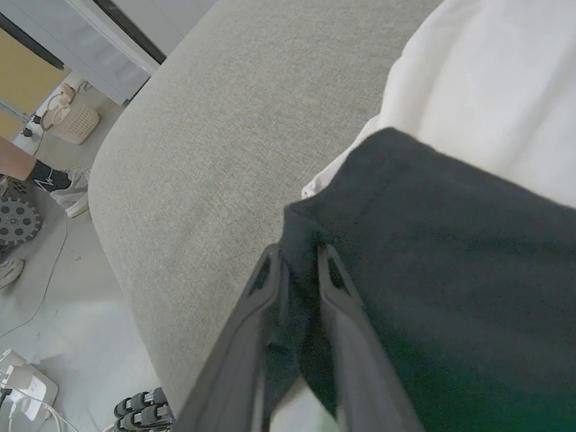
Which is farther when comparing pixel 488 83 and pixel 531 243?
pixel 488 83

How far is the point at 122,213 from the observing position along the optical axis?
25.4 cm

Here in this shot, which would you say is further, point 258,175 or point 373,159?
point 258,175

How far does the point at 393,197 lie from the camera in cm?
11.4

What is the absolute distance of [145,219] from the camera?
23.1 cm

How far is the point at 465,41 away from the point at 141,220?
0.243m

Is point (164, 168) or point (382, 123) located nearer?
point (382, 123)

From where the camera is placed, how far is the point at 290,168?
0.168 meters

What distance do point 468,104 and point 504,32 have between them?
48mm

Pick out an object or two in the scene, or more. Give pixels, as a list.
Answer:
- power strip (26, 384)
- toothed wheel (11, 220)

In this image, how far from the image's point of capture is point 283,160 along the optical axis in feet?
0.570

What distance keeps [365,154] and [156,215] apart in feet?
0.545

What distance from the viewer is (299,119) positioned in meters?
0.182

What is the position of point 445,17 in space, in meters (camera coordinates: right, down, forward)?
(0.089, -0.113, 0.159)

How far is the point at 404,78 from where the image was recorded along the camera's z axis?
0.151 metres

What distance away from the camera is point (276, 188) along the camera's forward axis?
0.168 metres

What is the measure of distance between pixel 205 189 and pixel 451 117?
0.495ft

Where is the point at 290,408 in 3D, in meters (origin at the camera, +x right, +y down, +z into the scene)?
(0.001, 0.081, 0.123)
